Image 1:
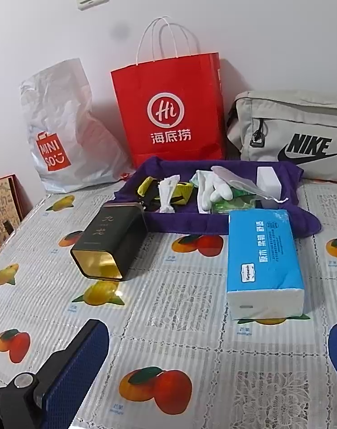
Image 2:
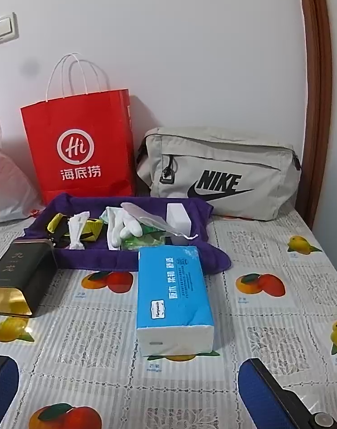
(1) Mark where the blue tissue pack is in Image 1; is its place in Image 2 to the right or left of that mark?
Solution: Left
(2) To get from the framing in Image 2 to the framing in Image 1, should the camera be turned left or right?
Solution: Left
